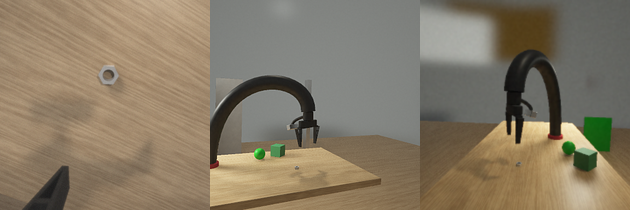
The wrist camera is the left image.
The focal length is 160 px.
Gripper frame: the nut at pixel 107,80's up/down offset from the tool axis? up 3.1 cm
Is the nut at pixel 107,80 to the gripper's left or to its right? left
